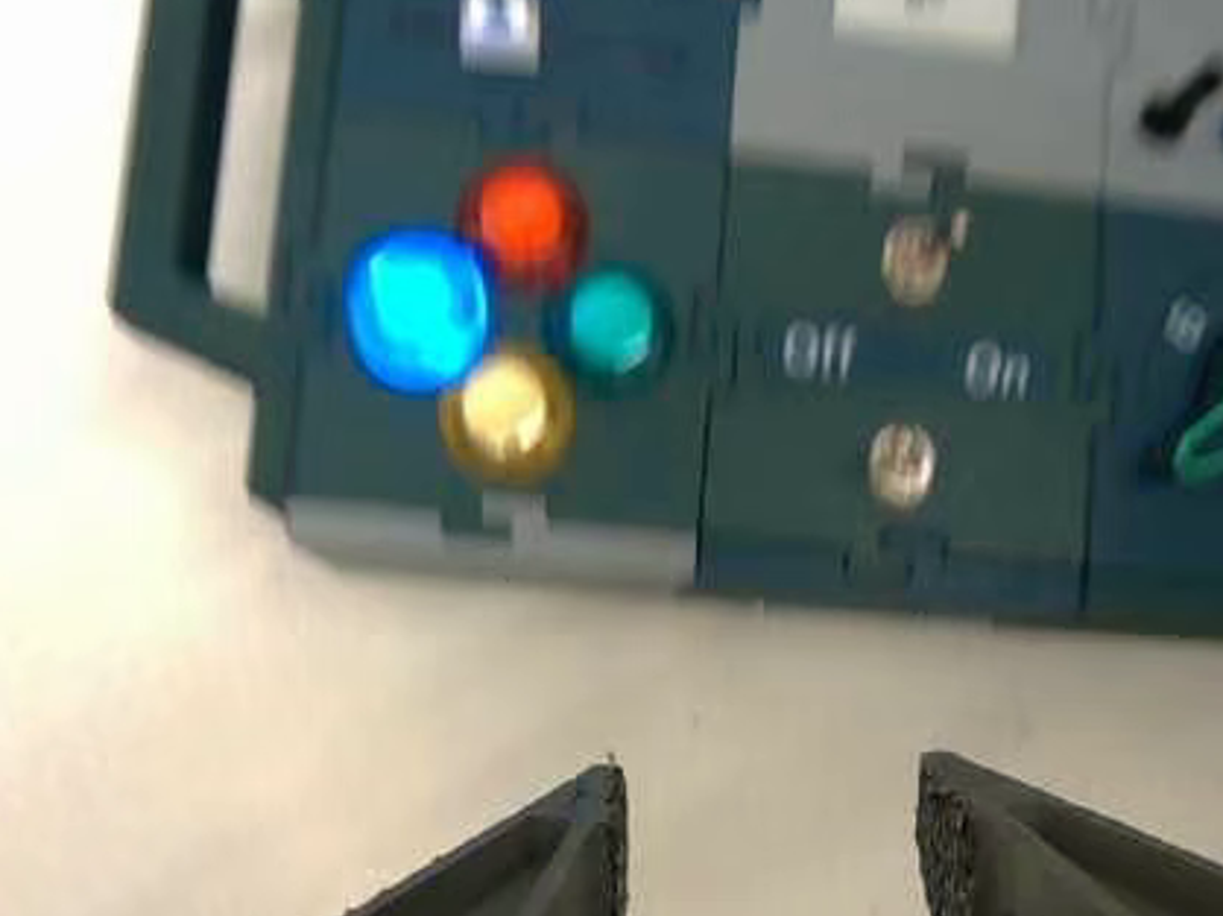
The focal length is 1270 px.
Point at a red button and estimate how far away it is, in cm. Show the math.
Pixel: (522, 220)
Edges: (492, 171), (567, 279)
Size in pixels = √((567 − 492)² + (279 − 171)²) = 131 px
True size ≈ 3.1 cm
Distance from the camera = focal length × true size / size in pixels = 1270 × 3.1 / 131 = 30.1 cm
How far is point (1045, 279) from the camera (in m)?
0.33
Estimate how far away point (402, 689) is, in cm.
38.9
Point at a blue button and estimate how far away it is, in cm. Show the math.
Pixel: (416, 311)
Edges: (418, 229), (418, 396)
Size in pixels = 396 − 229 = 167 px
True size ≈ 4.1 cm
Distance from the camera = focal length × true size / size in pixels = 1270 × 4.1 / 167 = 31.2 cm
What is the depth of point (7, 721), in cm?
37.6
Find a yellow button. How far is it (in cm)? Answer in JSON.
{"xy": [504, 417], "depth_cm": 30.3}
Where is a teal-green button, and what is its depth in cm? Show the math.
Pixel: (612, 323)
Edges: (612, 267), (612, 378)
Size in pixels = 378 − 267 = 111 px
True size ≈ 2.7 cm
Distance from the camera = focal length × true size / size in pixels = 1270 × 2.7 / 111 = 30.9 cm
